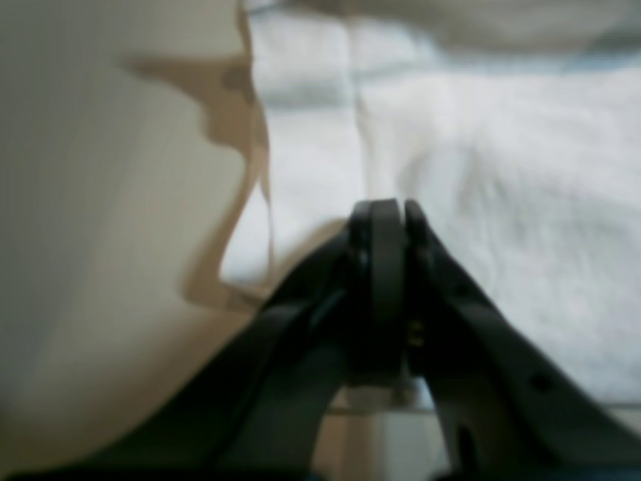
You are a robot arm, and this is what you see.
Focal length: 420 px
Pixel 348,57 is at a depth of 15 cm.
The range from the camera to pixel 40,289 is 17 cm.
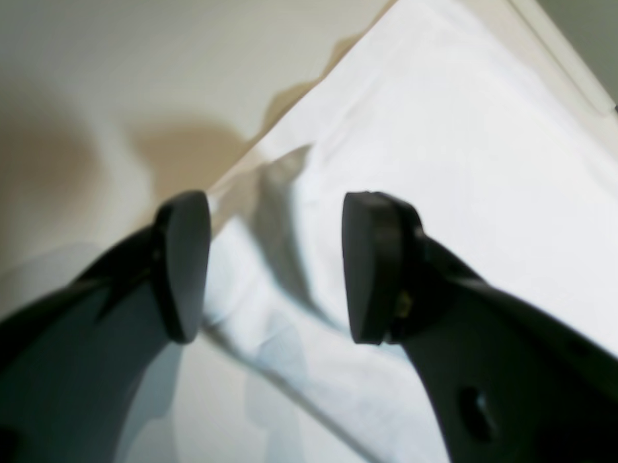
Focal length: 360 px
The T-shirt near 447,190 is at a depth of 28 cm.
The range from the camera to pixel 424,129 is 29 cm.
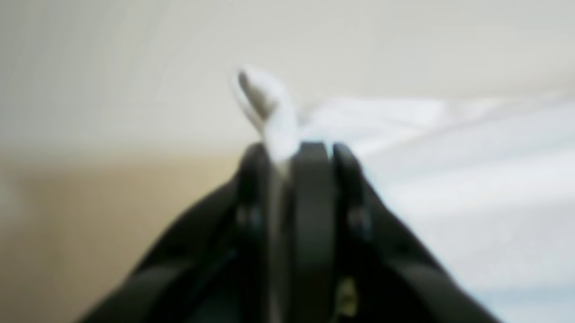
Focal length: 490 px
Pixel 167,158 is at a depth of 21 cm.
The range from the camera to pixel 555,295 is 15 cm.
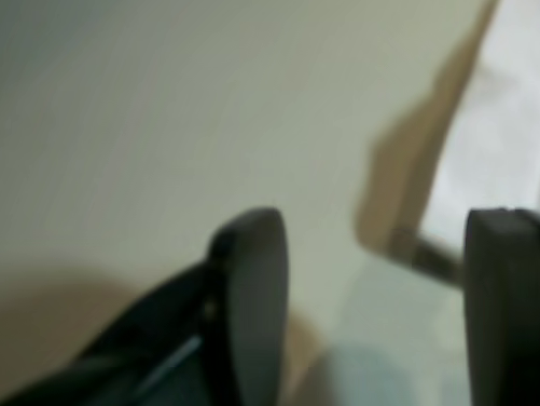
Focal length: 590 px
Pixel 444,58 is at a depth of 22 cm.
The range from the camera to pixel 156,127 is 19 cm.
